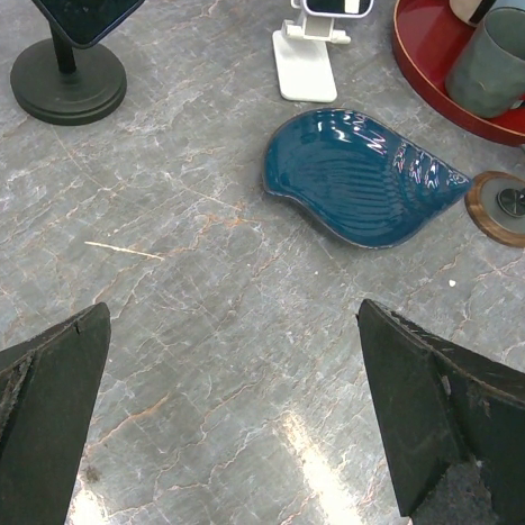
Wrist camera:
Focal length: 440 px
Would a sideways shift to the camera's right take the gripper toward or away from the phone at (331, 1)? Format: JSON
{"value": "toward"}
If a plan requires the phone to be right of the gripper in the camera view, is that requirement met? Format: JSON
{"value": "yes"}
